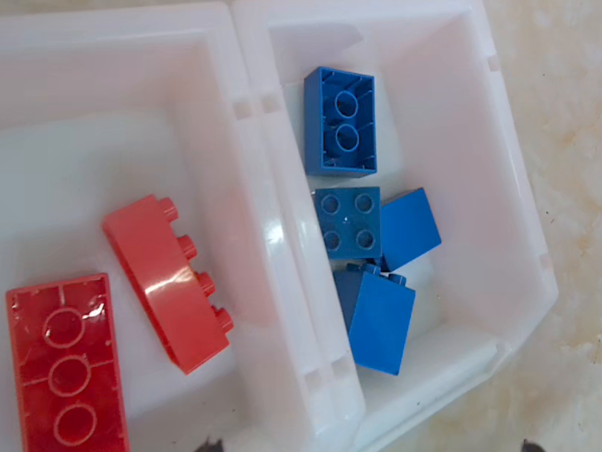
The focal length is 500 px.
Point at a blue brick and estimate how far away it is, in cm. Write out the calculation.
Position in the image: (408, 220)
Endpoints: (393, 200), (413, 260)
Span in pixels = √((413 - 393)² + (260 - 200)²) = 63 px
True span ≈ 3.2 cm
Depth = focal length · true span / span in pixels = 500 · 3.2 / 63 = 25.4 cm
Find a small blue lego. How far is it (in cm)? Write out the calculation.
Position in the image: (338, 137)
Endpoints: (303, 121), (374, 121)
Span in pixels = 374 - 303 = 71 px
True span ≈ 3.7 cm
Depth = focal length · true span / span in pixels = 500 · 3.7 / 71 = 26.1 cm
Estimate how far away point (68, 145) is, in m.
0.207
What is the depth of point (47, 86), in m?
0.167
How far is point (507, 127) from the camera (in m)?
0.231
